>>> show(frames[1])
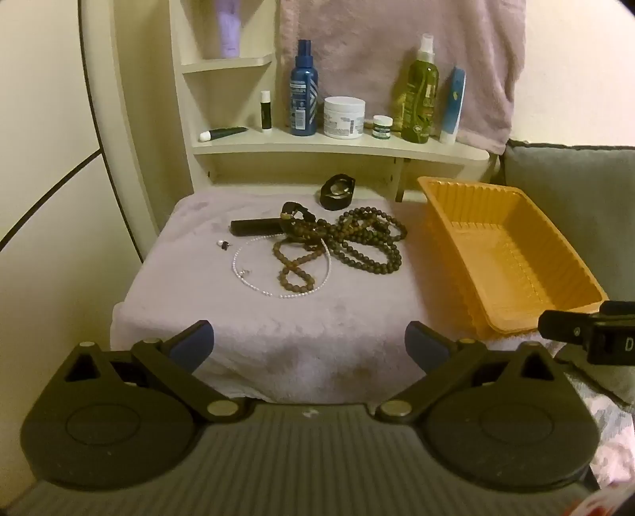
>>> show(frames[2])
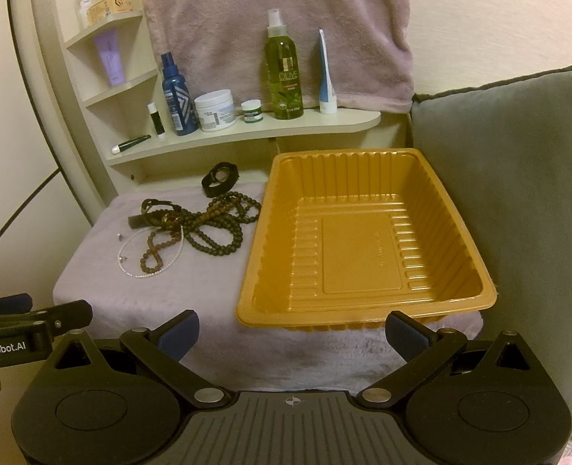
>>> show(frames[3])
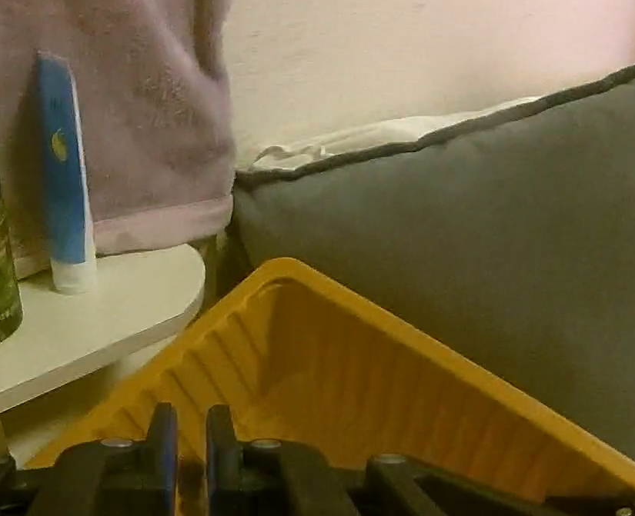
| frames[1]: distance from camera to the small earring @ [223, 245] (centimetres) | 37 |
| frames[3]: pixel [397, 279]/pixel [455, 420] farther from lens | pixel [397, 279] |
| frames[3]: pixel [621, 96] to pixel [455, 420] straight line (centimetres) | 22 |
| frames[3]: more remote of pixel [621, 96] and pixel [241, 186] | pixel [241, 186] |
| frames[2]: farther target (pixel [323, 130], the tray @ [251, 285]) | pixel [323, 130] |
